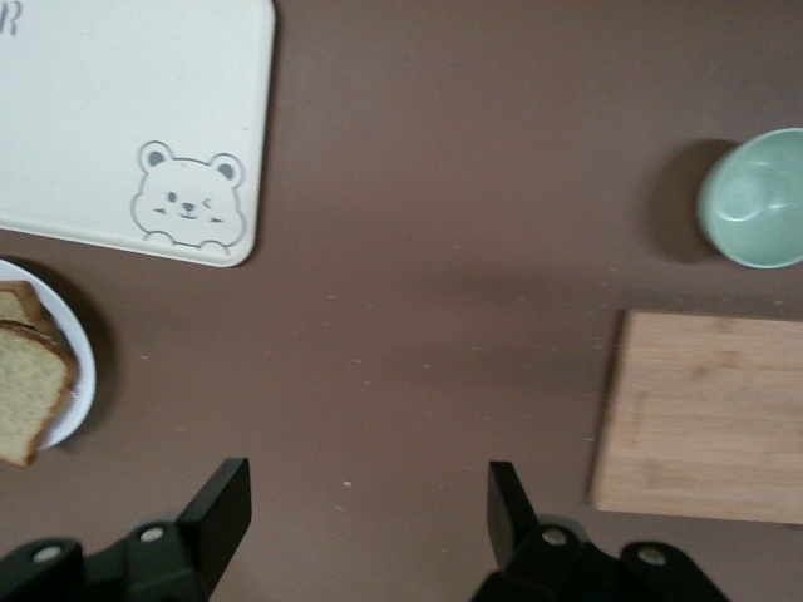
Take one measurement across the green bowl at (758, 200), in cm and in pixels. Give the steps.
True size ≈ 11.1 cm
Edges: (749, 141), (749, 266)
Size in pixels = 266 − 141 = 125 px
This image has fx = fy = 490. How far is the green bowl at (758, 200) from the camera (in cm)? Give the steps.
Depth = focal length × true size ÷ size in pixels = 490 × 11.1 ÷ 125 = 43.5 cm
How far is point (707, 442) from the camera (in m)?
0.522
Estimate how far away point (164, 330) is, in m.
0.524
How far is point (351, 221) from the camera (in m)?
0.488
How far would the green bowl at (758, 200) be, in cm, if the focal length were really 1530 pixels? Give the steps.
Depth = focal length × true size ÷ size in pixels = 1530 × 11.1 ÷ 125 = 135.9 cm
